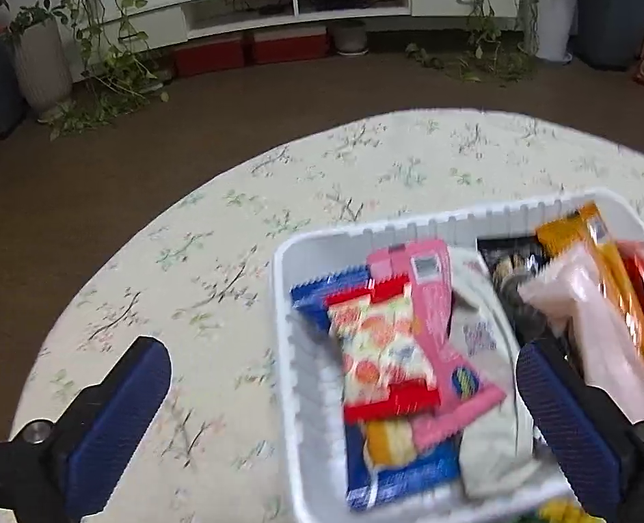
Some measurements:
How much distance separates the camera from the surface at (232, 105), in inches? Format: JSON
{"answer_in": 61.6}

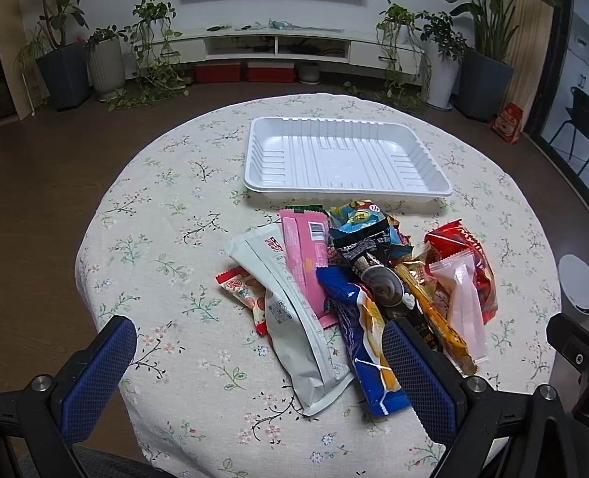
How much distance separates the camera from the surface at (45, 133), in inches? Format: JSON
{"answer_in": 59.7}

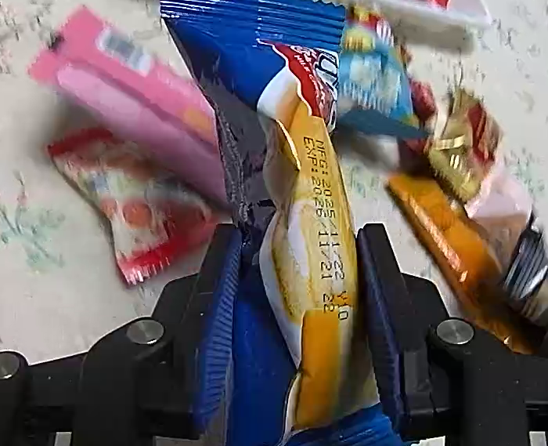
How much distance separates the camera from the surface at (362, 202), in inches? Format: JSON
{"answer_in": 9.5}

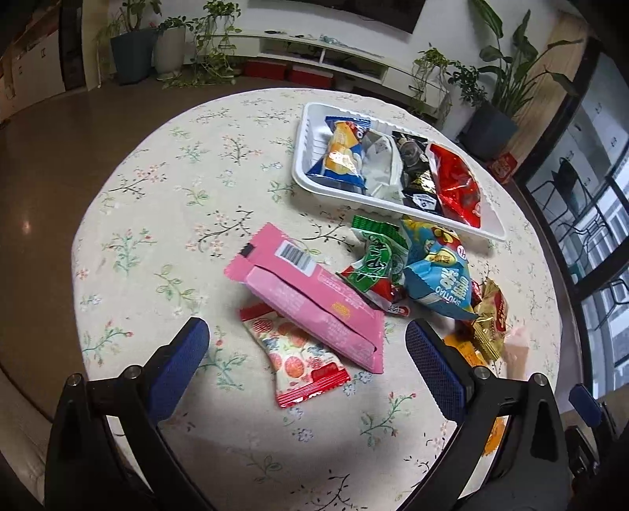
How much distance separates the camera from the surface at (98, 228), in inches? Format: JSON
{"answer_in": 6.1}

